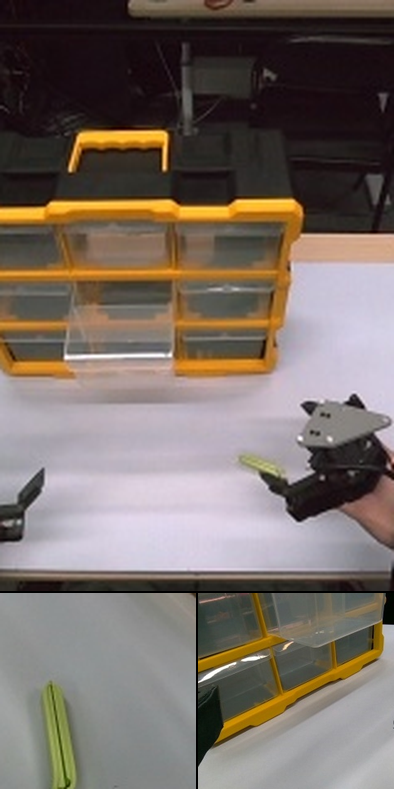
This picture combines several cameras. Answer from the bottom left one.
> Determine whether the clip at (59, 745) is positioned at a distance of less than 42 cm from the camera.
yes
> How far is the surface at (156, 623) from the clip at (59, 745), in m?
~0.111 m
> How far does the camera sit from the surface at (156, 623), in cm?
23.4 cm from the camera.
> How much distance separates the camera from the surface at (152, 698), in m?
About 0.207 m.
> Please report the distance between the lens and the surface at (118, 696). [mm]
It's 202 mm away.
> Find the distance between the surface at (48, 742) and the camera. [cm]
18.1 cm, roughly.
